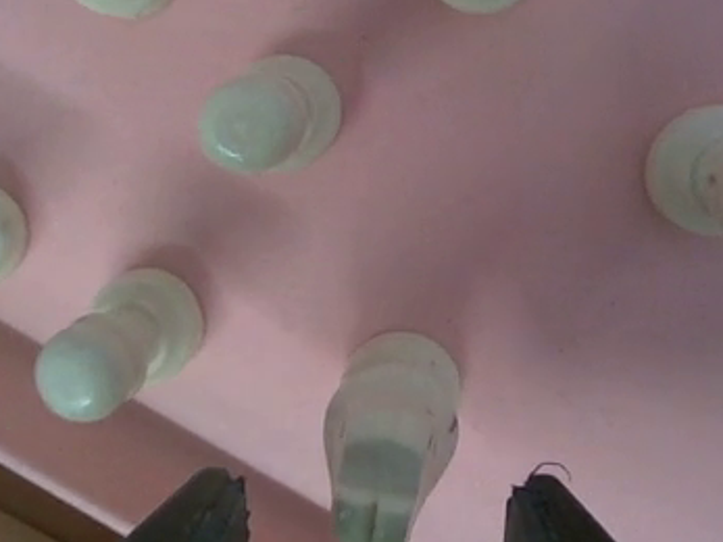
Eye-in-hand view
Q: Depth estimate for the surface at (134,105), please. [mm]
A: 114
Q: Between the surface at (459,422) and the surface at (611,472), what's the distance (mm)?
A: 23
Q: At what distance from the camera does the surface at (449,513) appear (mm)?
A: 122
